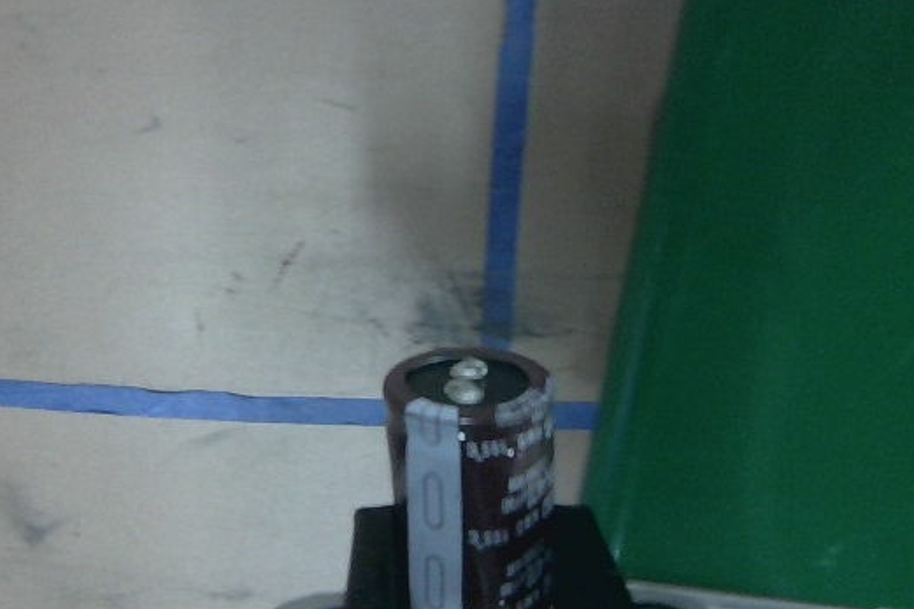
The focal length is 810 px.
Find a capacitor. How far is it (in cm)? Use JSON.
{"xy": [471, 448], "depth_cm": 13.3}
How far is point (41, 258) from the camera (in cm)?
27.0
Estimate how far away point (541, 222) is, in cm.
25.9
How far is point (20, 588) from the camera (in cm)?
30.2
